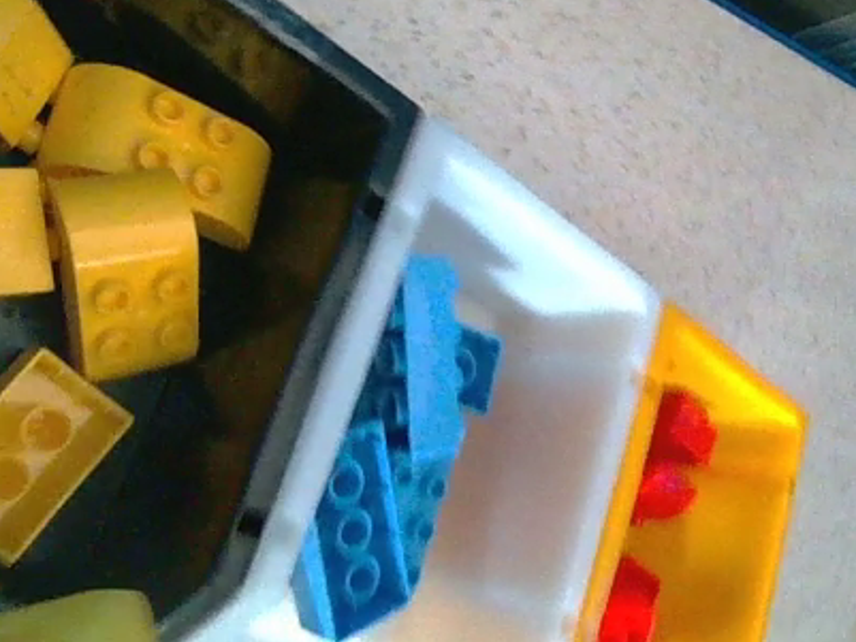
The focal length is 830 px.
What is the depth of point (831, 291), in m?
0.561
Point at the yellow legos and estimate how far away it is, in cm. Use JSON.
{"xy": [129, 265], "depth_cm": 21.4}
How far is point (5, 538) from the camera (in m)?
0.213
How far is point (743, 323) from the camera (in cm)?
48.9
